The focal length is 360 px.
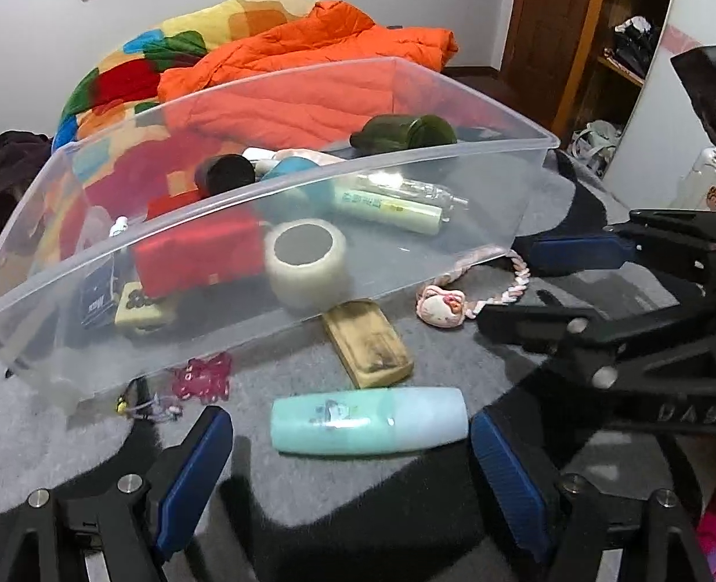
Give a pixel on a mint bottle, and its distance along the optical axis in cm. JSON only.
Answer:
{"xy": [371, 420], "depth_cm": 11.7}

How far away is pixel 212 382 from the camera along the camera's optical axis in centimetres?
13.9

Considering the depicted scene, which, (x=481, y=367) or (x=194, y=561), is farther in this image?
(x=481, y=367)

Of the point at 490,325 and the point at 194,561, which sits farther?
the point at 490,325

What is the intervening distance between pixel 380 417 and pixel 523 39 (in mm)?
2504

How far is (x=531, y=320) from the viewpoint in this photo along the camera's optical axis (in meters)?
0.12

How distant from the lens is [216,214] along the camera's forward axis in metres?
0.10

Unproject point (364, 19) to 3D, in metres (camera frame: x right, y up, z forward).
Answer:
(0.015, 0.534, 0.549)

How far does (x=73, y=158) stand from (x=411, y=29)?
21.46 inches

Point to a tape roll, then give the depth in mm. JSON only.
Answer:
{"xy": [307, 261], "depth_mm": 129}

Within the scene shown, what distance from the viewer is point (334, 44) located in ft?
1.70

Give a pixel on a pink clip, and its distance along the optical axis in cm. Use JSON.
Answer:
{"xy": [202, 380], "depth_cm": 13.9}

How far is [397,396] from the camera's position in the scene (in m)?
0.12

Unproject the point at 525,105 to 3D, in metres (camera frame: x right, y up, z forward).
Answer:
(1.055, 1.191, 1.863)

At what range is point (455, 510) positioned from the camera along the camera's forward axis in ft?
0.35

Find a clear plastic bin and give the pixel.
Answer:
[260, 191]

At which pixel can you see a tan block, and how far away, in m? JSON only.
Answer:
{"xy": [368, 342], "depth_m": 0.142}

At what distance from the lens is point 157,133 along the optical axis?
19.4 centimetres

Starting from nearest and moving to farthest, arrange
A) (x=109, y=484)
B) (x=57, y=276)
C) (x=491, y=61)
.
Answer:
(x=57, y=276) → (x=109, y=484) → (x=491, y=61)

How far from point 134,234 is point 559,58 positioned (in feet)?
7.64

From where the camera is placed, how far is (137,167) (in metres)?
0.20

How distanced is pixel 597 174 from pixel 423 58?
1174 millimetres
